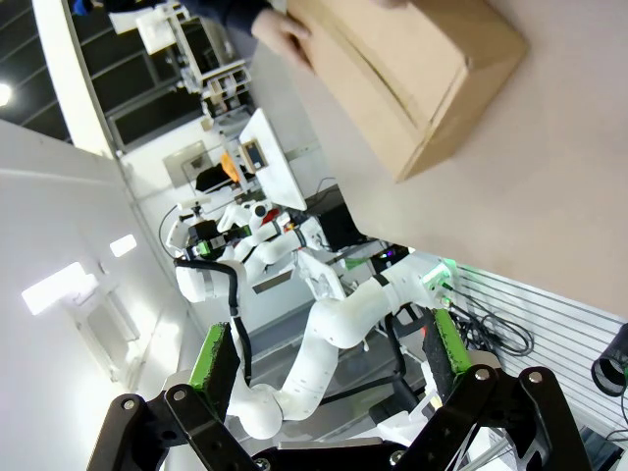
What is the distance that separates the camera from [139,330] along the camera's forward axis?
308.8cm

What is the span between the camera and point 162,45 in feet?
12.57

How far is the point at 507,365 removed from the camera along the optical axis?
0.84 meters

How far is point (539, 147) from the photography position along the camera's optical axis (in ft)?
1.13

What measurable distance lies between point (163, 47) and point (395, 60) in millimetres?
4677

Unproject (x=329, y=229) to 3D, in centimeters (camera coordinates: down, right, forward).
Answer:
(-7.6, 8.0, 198.9)

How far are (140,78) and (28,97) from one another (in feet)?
5.45

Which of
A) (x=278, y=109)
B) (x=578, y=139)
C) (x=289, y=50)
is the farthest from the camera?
(x=278, y=109)

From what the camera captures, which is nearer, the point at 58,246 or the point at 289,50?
the point at 289,50

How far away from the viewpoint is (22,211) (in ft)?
6.82

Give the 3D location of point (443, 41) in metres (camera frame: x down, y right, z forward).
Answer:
(-0.190, 0.121, 0.286)

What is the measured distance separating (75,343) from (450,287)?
2.44m

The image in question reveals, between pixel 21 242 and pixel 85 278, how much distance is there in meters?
0.75

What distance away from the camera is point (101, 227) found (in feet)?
10.96

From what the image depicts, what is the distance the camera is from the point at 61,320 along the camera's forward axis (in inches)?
80.19

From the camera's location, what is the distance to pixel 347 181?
966 mm

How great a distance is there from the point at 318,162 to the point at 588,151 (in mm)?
3371

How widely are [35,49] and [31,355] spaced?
13.788 feet

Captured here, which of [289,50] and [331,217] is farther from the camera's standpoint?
[331,217]

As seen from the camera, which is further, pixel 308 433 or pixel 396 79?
pixel 308 433

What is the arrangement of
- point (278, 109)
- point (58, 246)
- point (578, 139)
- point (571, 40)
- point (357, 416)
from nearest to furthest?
point (571, 40) < point (578, 139) < point (58, 246) < point (357, 416) < point (278, 109)

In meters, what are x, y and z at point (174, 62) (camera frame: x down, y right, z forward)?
(-2.464, -1.920, 4.187)

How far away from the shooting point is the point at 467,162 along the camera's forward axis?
1.582 feet
